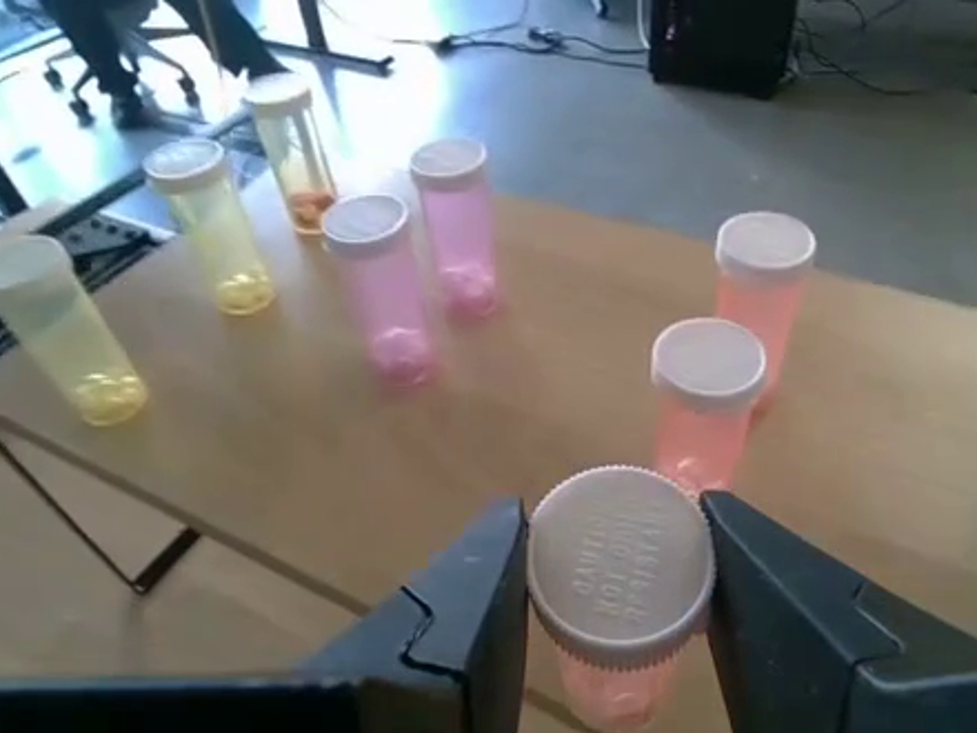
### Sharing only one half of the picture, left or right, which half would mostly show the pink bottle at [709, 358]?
right

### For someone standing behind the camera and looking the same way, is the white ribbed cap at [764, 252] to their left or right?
right

